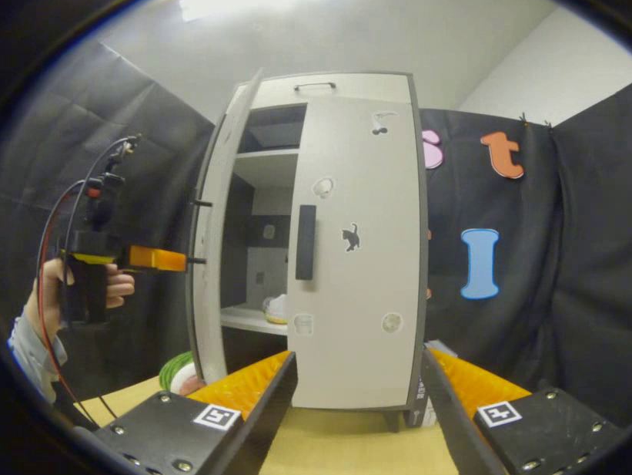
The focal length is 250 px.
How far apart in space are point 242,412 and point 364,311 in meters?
0.418

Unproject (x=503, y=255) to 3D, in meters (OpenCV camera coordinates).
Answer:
(0.772, 0.075, 0.801)

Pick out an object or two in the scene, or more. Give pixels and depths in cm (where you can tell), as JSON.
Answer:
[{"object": "cloth wall", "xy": [603, 277]}, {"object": "table", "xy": [356, 462]}, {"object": "shoe cabinet", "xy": [326, 246], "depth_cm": 49.8}]

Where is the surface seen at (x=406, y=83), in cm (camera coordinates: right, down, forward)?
(23.6, -51.8, 55.0)

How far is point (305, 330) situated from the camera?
47.1 cm

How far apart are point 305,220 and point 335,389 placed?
0.414 metres

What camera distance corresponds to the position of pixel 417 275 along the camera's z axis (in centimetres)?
45.4

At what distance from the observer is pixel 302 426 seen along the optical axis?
0.467 m

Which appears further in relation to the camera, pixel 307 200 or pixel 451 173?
pixel 451 173

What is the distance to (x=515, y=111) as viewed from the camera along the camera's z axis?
3.494ft

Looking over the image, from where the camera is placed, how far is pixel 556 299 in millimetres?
665

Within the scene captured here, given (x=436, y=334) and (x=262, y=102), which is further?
(x=436, y=334)

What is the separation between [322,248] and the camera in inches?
19.61

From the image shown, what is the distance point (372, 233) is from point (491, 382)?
0.423m

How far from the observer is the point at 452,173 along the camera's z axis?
35.76 inches

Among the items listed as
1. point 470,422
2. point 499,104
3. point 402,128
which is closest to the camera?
point 470,422

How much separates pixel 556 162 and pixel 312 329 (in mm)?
1371

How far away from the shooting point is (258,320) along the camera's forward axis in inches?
21.84
